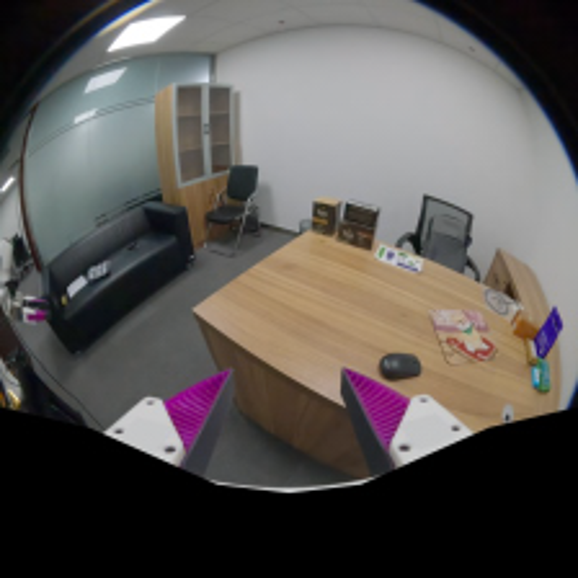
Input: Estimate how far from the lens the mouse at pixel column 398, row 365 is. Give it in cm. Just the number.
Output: 42.9
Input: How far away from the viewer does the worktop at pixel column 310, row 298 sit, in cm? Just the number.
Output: 64.8
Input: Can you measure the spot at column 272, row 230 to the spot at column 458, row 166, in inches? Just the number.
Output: 84.9
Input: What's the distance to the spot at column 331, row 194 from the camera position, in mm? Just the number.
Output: 2032
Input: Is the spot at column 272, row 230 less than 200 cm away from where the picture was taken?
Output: no
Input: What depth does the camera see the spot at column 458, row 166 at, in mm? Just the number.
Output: 1202
